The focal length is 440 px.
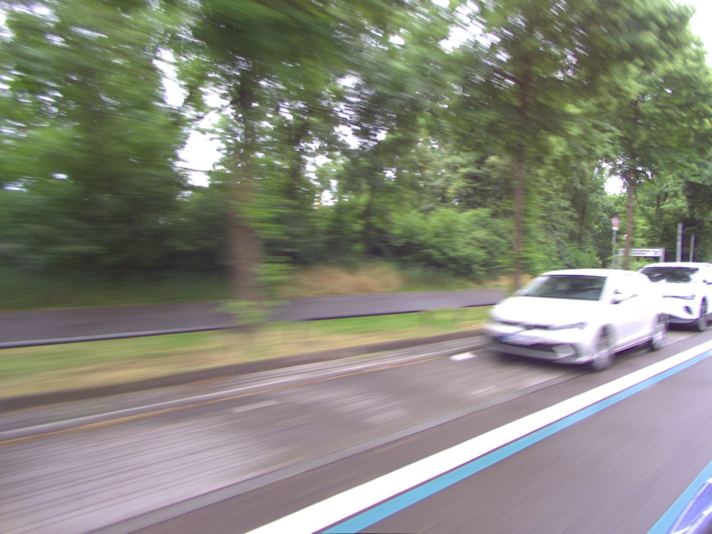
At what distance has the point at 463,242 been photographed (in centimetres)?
1812

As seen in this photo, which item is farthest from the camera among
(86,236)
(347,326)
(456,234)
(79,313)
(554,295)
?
(456,234)

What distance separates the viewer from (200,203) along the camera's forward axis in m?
12.2

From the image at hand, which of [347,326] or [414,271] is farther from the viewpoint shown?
[414,271]

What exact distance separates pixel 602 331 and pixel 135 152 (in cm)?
1233

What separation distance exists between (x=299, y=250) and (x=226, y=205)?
8.91 feet

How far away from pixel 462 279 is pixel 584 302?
40.0 ft

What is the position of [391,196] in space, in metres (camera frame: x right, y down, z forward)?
(1.56, -2.95, 19.27)

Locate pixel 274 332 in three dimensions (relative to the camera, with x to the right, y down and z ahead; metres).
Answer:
(-1.33, 1.04, 7.32)

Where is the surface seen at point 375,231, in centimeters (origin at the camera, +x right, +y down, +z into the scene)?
(85, -144, 1876)

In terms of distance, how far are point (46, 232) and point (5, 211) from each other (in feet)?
12.4

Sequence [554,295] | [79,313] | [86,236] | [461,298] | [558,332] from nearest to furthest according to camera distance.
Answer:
[558,332] < [554,295] < [79,313] < [86,236] < [461,298]

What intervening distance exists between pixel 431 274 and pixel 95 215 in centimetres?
1161

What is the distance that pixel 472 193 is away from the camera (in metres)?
24.5

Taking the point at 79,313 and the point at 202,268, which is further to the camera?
the point at 202,268

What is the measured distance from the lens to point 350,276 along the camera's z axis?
1558cm

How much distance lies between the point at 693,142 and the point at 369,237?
491 inches

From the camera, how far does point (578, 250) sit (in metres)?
42.1

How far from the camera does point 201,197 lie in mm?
11847

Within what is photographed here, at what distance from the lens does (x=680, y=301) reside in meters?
10.0

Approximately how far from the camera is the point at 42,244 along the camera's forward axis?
10383 millimetres

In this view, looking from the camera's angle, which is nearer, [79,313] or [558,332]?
[558,332]

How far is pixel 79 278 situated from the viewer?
9931mm
